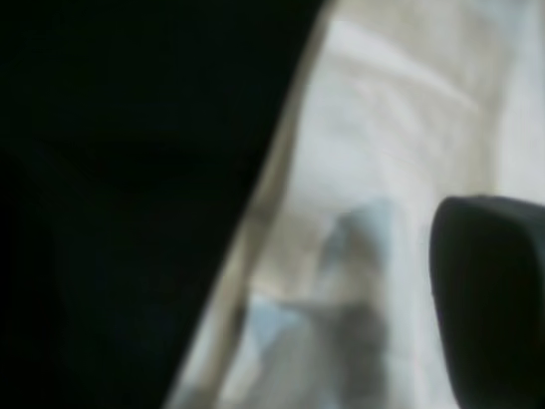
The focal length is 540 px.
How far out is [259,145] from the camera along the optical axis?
133 millimetres

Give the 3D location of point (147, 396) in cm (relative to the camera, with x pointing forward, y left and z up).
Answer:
(13.1, 3.1, -4.8)

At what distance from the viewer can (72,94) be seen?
0.432ft

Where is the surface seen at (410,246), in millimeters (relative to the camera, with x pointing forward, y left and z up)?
(132, -33, -10)

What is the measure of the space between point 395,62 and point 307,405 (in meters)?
0.086

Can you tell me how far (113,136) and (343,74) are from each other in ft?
0.188

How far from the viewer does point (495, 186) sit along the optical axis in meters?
0.137

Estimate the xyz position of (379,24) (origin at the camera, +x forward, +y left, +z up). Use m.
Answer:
(0.136, -0.025, 0.042)

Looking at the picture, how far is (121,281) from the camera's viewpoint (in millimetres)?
131

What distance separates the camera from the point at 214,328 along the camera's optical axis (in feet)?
0.432

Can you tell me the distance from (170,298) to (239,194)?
0.101 feet

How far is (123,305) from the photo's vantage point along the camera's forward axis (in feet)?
0.429

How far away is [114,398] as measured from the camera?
13.0cm

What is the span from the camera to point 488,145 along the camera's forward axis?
0.452ft

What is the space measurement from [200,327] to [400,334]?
49 mm

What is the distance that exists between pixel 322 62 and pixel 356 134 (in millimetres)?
19

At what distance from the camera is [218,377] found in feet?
0.431
